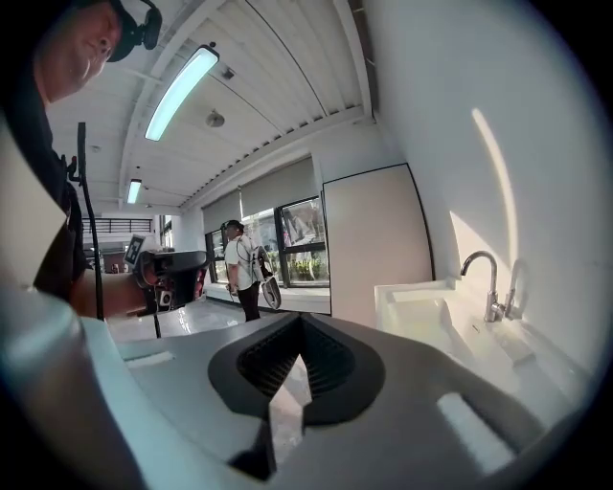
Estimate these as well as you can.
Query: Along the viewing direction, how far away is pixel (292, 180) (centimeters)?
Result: Close to 249.1 cm.
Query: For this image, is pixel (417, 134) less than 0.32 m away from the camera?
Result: No.
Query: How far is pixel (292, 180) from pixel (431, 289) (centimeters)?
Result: approx 247.6 cm
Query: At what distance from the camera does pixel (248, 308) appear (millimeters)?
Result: The depth is 1637 mm.
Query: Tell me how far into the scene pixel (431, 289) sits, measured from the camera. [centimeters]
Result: It's about 69.4 cm away.
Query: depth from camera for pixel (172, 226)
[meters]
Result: It's 4.626 m away.
